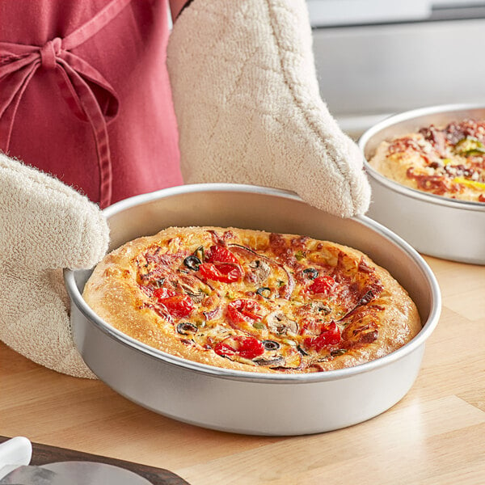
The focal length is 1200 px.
- the deep dish pizza @ (x=253, y=300) distance from viewpoint (cm): 89
- the round baking pan @ (x=249, y=387) distance from viewpoint (cm): 75
- real distance the round baking pan @ (x=249, y=387) to the deep dish pizza @ (x=253, y=300) (cm): 14
- the point at (x=250, y=135) depth (cm): 96
- the roasted tomato piece @ (x=241, y=347) distance from viewpoint (cm): 82
- the point at (x=109, y=41) depth estimate (cm): 103
- real distance the roasted tomato piece @ (x=241, y=347) to the point at (x=78, y=64) (cm): 31
